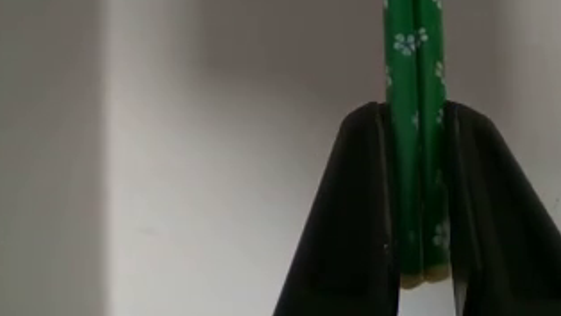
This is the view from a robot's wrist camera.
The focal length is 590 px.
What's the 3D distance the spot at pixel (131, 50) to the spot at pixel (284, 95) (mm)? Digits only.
49
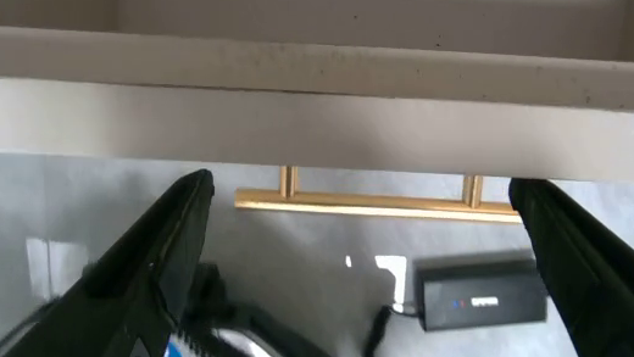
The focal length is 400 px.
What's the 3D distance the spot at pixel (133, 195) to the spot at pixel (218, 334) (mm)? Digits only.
312
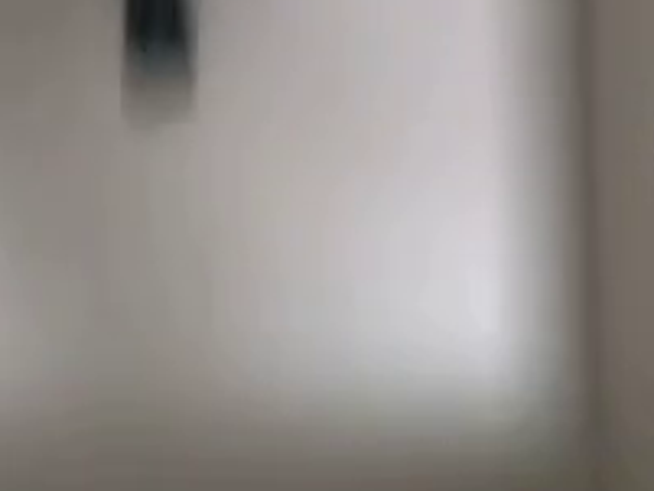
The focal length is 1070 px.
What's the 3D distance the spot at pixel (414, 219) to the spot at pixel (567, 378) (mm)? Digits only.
65
